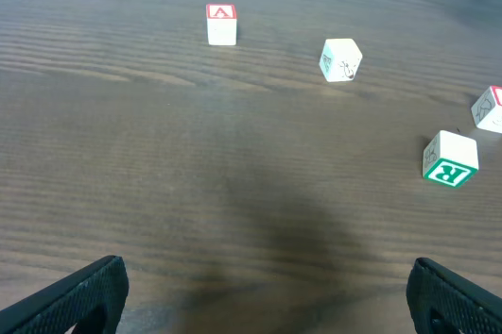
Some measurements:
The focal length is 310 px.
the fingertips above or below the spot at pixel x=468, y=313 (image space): above
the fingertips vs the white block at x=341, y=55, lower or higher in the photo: lower
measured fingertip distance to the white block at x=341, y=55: 256 mm
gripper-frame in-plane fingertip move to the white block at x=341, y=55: right 74 mm, up 37 mm
